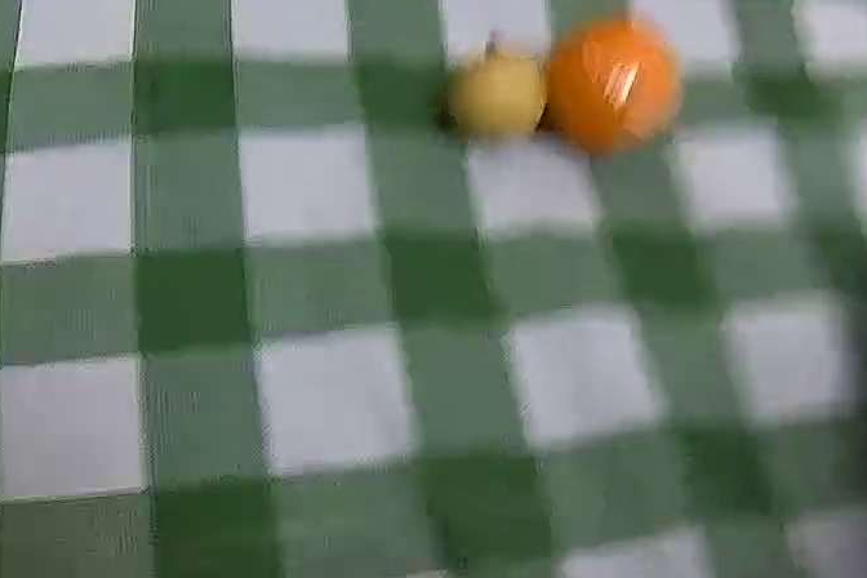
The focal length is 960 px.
| 3D dist the green-and-white checked cloth at (10, 276) to the small tan fruit at (498, 90) | 0.13 m |
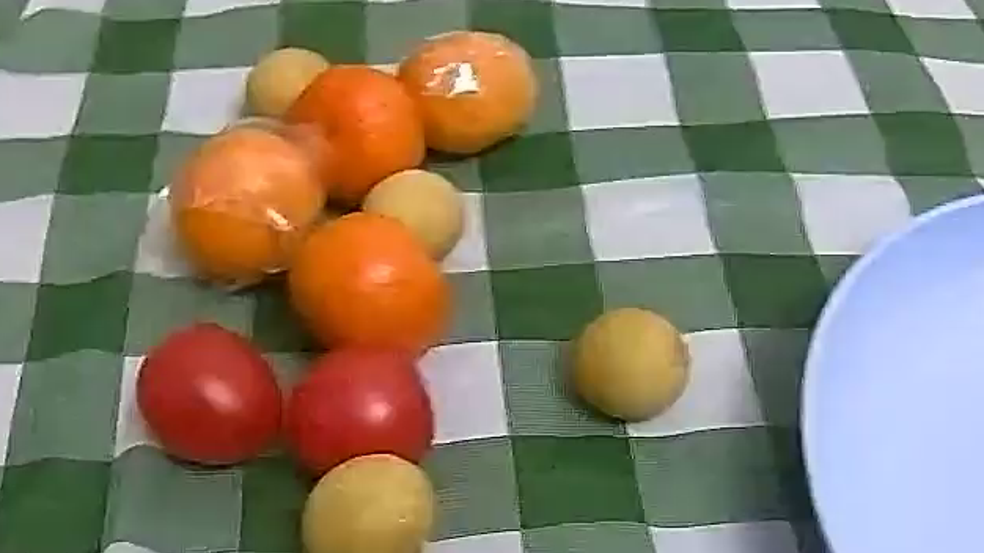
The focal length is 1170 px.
| 3D dist the orange at (362, 281) to the red tomato at (205, 388) | 0.04 m |
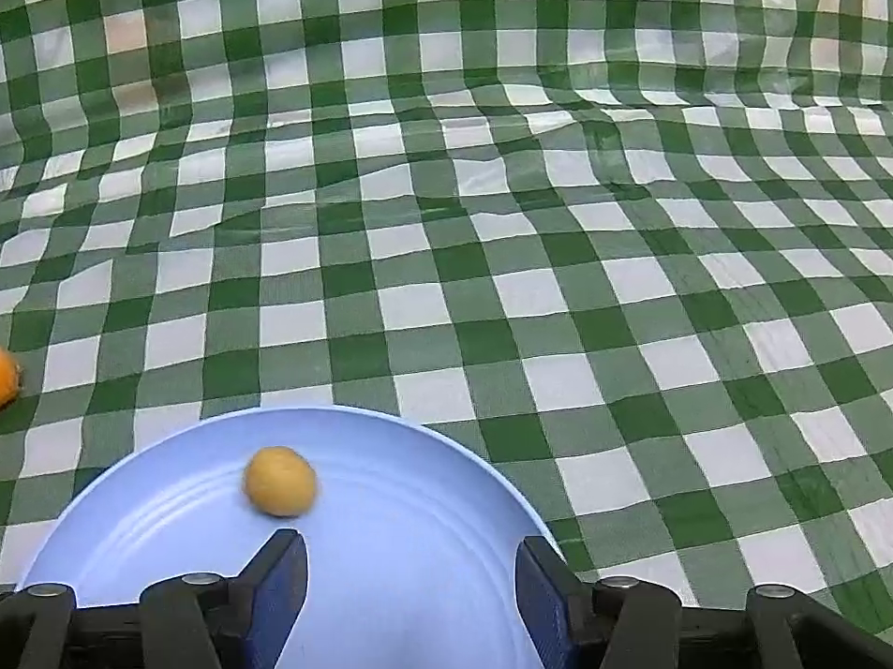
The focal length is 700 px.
| 3D dist the blue plate at (409, 642) to the checked cloth at (602, 117) | 0.40 m |
